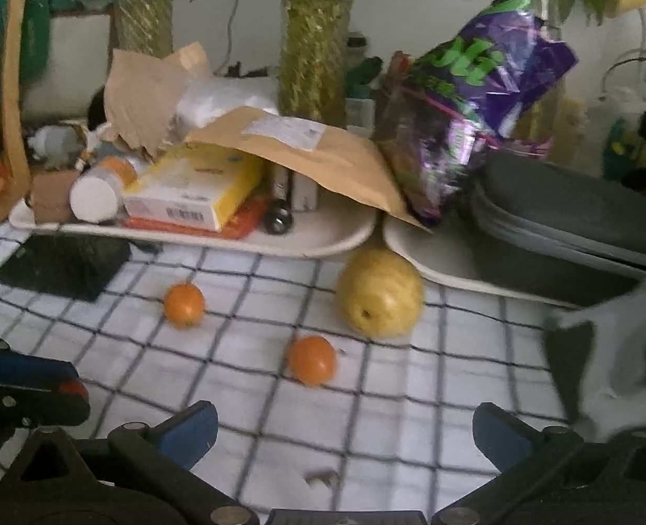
Tell me how far into the scene the yellow pear at (381, 293) sits, measured from the camera. Roughly is fine. -> 21 cm
If I drew a straight line from the cluttered trays at (331, 242) to the yellow pear at (381, 293), how long would it be? Roughly is fine. -> 10 cm
Estimate, in the real 3D scene, the distance from pixel (184, 359) to pixel (334, 153). Roughly is fine. -> 19 cm
Can you estimate how far pixel (478, 109) is from pixel (358, 54)? Roughly is fine. -> 50 cm
Which is nearer in depth, the cluttered trays at (331, 242) or pixel (570, 36)? -> The cluttered trays at (331, 242)
What's the camera's distance to pixel (184, 359)? Roughly is fine. -> 23 cm
